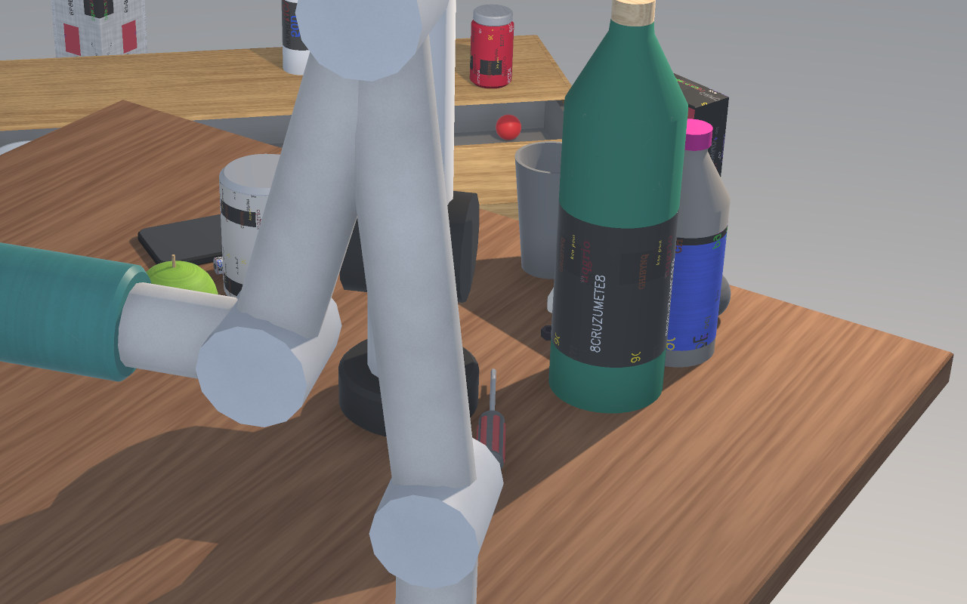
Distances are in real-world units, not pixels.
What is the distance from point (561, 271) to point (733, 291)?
0.257 m

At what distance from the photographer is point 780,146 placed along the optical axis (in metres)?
3.865

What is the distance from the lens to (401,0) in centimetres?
75.0

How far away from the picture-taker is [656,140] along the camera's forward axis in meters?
1.254

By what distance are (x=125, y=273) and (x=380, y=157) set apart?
0.522 feet

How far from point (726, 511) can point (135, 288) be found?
52.2 cm

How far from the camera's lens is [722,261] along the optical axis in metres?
1.396

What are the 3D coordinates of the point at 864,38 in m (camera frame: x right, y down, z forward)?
(0.939, -0.649, 4.458)

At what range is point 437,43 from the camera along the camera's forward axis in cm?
118.7

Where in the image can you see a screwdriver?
[492, 426]

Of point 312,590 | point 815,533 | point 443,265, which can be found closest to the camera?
point 443,265

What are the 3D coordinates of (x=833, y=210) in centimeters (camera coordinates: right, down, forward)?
(69.6, -18.2, 359.4)

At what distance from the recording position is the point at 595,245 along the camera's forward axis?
4.242 feet

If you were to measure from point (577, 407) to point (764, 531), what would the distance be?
194mm

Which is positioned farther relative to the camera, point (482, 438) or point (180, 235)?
point (180, 235)

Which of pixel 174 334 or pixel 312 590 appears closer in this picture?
pixel 174 334

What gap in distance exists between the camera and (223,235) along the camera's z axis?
57.73 inches

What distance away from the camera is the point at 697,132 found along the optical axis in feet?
4.422
